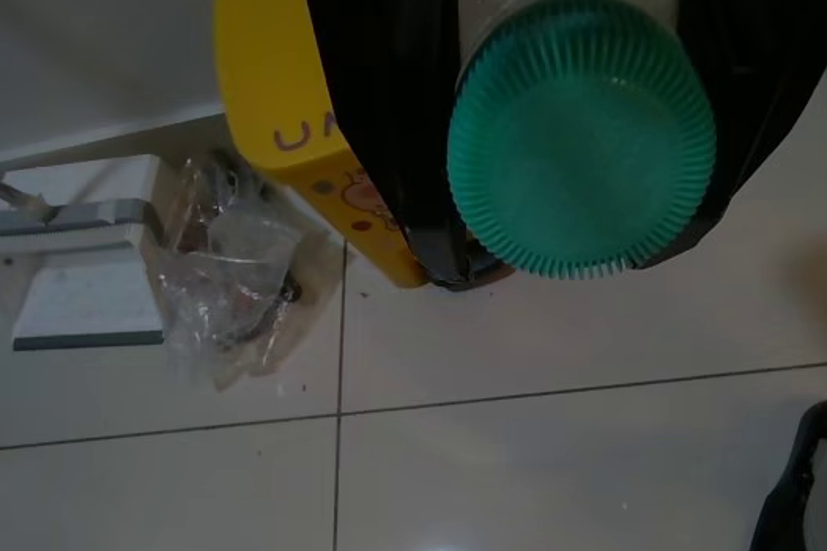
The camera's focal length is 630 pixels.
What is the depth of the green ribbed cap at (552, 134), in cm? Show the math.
Physical size: about 2.9 cm
Opposite edges: (449, 134), (715, 134)
Size in pixels = 715 - 449 = 266 px
Distance from the camera = focal length * physical size / size in pixels = 630 * 2.9 / 266 = 6.9 cm
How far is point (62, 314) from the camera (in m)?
0.737
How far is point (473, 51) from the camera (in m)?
0.066
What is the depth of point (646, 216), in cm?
7.2
